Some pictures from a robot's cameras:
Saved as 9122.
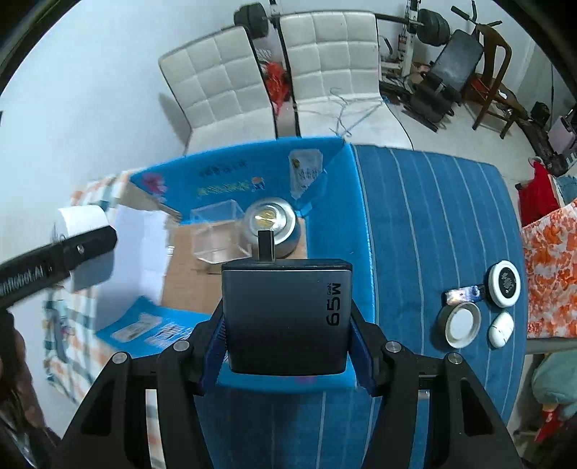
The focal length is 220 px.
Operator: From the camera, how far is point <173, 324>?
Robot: 26.4 centimetres.
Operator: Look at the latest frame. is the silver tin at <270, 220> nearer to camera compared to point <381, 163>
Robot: Yes.
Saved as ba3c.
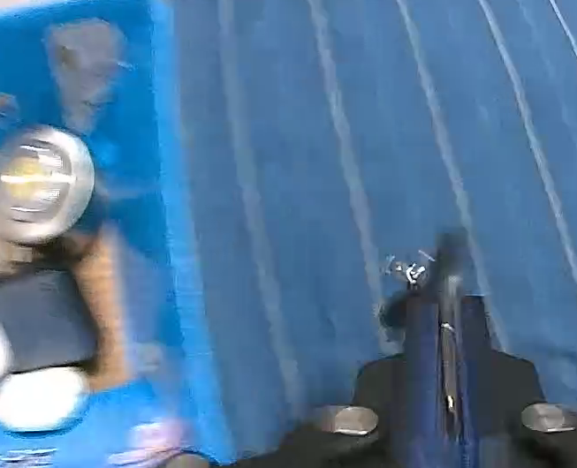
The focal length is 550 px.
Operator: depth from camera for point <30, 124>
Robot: 31.6 centimetres.
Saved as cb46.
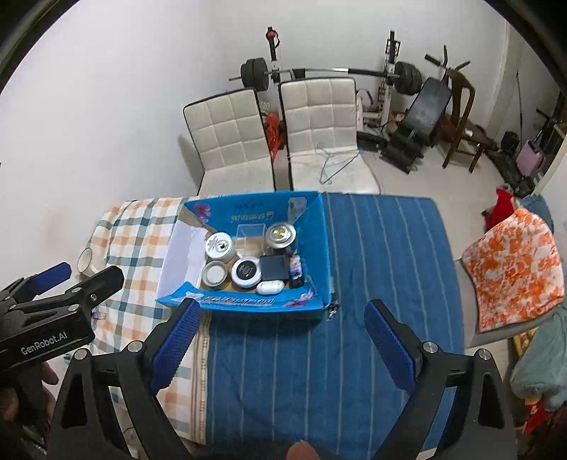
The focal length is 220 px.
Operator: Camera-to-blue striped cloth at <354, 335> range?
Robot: 40.4 centimetres.
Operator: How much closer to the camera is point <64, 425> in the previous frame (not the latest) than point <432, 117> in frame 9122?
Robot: 83.2 centimetres.
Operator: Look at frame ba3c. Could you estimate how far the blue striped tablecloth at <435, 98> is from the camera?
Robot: 37.1 centimetres.
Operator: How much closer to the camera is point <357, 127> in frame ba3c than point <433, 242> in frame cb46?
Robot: 11.2 centimetres.
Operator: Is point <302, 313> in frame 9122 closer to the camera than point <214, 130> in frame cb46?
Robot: Yes.
